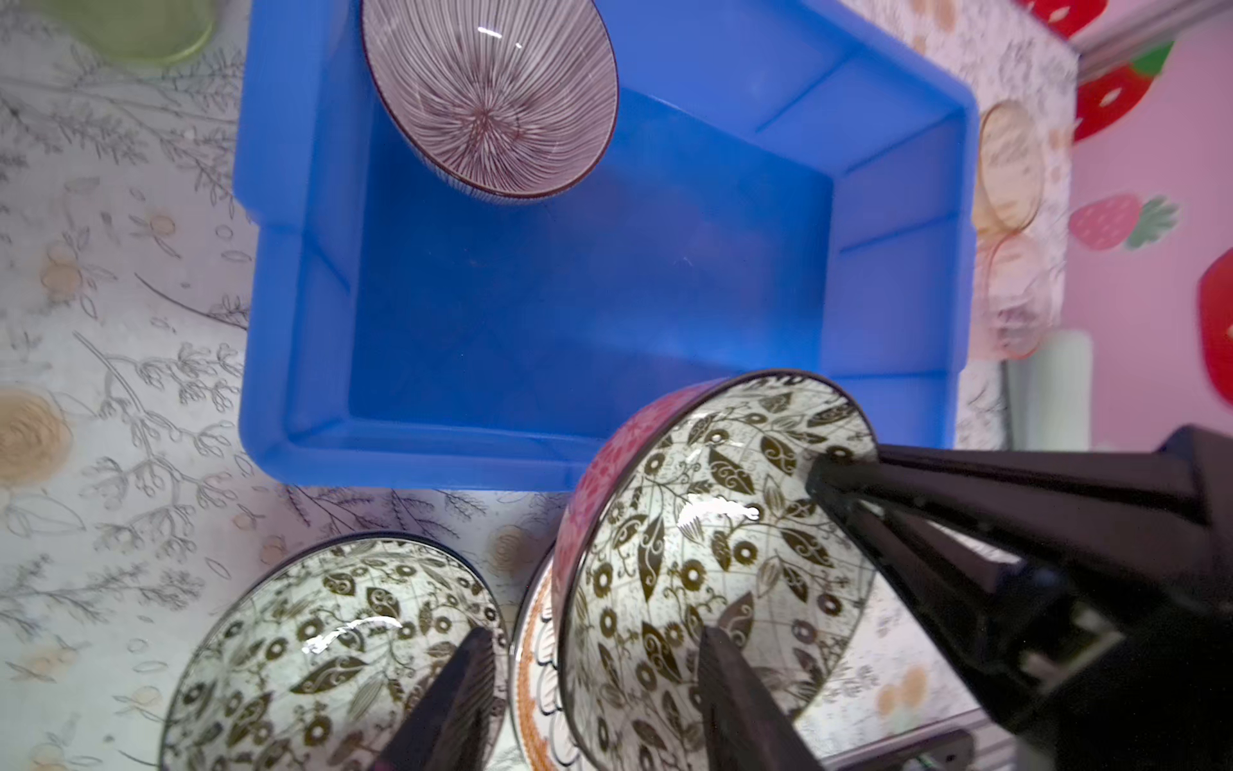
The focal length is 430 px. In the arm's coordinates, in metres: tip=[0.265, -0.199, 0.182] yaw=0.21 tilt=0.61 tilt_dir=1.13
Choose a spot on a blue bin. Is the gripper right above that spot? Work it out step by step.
Blue bin: at (399, 460)
Where the gripper would land: (571, 625)
Gap right in the picture ≈ -0.040 m
Gap up in the picture ≈ 0.034 m
Picture right, in the arm's axes = (cos(yaw), sin(yaw)) = (cos(0.21), sin(0.21)) = (0.978, 0.208)
Picture up, in the arm's axes = (-sin(yaw), cos(yaw)) = (-0.208, 0.978)
Move = gap right × picture right + gap up × picture up = -0.040 × (0.978, 0.208) + 0.034 × (-0.208, 0.978) = (-0.046, 0.025) m
New position = tip + move = (0.265, -0.199) + (-0.046, 0.025) = (0.219, -0.174) m
Distance to move = √((-0.046)² + 0.025²) = 0.052 m
Lined up (within 0.02 m)? 0.052 ≥ 0.02, so no
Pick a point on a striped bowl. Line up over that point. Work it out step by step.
Striped bowl: at (489, 101)
Where the gripper would land: (571, 625)
Gap right in the picture ≈ 0.002 m
Gap up in the picture ≈ 0.206 m
Picture right, in the arm's axes = (cos(yaw), sin(yaw)) = (cos(0.21), sin(0.21)) = (0.978, 0.208)
Picture up, in the arm's axes = (-sin(yaw), cos(yaw)) = (-0.208, 0.978)
Move = gap right × picture right + gap up × picture up = 0.002 × (0.978, 0.208) + 0.206 × (-0.208, 0.978) = (-0.041, 0.202) m
New position = tip + move = (0.265, -0.199) + (-0.041, 0.202) = (0.224, 0.003) m
Distance to move = √((-0.041)² + 0.202²) = 0.206 m
Already lined up (within 0.02 m)? 0.206 ≥ 0.02, so no
